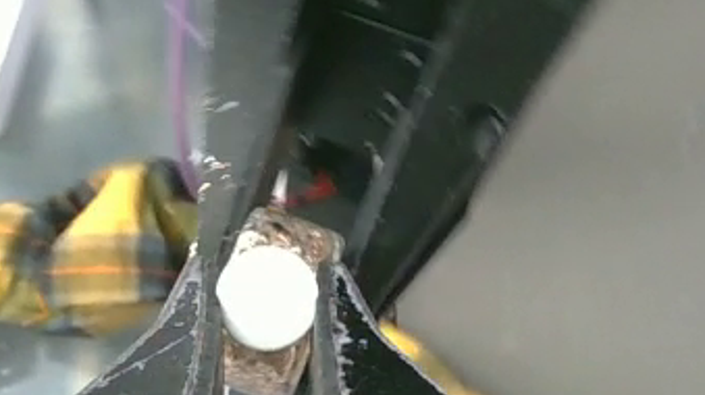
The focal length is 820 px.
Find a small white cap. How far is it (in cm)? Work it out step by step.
Position in the image: (267, 281)
Opposite edges: (267, 246), (267, 350)
Size in the image = 350 − 246 = 104 px
Real size ≈ 1.6 cm
Depth = focal length × real size / size in the image = 820 × 1.6 / 104 = 12.6 cm
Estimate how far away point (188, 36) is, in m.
0.739
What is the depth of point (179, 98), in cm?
70.2
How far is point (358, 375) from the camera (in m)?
0.093
